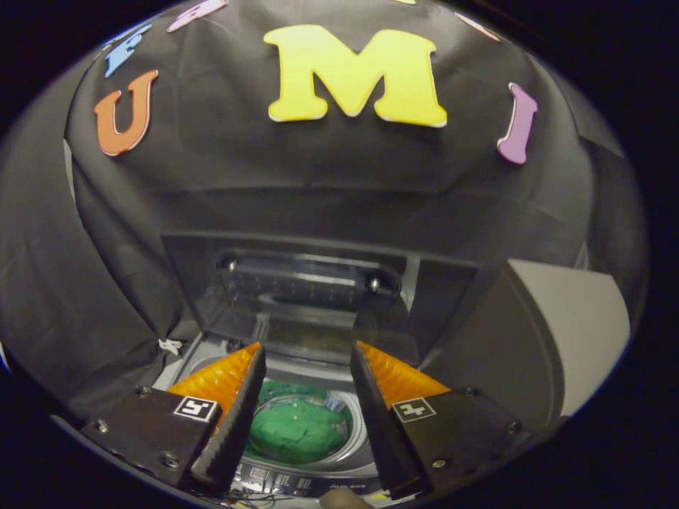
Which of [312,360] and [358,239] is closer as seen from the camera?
[312,360]

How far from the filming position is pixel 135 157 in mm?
393

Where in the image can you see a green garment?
(298, 425)

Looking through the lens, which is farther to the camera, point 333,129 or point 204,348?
point 333,129

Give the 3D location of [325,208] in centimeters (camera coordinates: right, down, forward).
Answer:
(-3.2, -12.3, 53.5)

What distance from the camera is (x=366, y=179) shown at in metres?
0.494

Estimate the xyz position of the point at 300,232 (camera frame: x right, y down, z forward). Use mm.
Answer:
(-97, -65, 572)

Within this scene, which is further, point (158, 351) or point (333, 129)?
point (158, 351)

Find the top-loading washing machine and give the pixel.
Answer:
(307, 480)

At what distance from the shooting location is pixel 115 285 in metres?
0.547

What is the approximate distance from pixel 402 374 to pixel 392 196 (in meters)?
0.481

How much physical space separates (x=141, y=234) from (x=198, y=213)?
274mm

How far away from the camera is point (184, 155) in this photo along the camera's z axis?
0.424 m

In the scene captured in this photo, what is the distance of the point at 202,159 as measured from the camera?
43.6 cm

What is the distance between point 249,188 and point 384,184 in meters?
0.311

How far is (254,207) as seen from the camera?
525 millimetres

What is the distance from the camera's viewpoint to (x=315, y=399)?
292 mm

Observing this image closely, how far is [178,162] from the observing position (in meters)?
0.431

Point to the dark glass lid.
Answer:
[307,297]

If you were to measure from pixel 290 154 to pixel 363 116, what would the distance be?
0.186m
